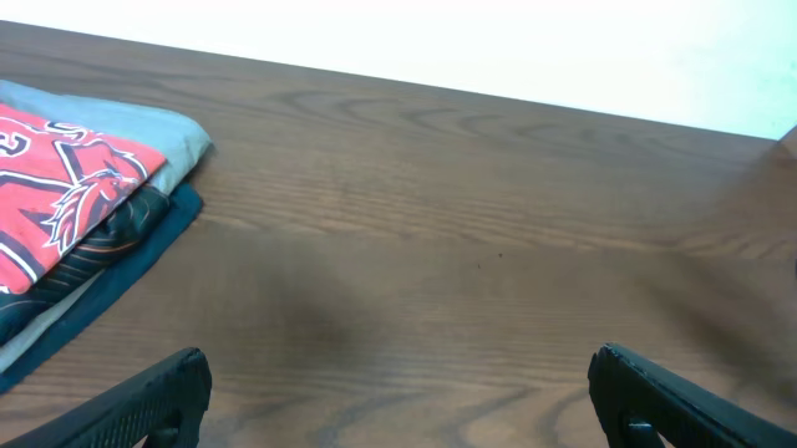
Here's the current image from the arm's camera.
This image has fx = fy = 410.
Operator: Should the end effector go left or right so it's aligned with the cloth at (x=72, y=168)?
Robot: left
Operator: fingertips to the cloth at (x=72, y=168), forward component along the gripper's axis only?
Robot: 235 mm
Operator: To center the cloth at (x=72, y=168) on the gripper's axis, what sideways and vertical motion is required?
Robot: left: 262 mm; down: 28 mm
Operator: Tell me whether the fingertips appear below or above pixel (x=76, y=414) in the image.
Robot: above
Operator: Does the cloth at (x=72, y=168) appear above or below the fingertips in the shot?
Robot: above
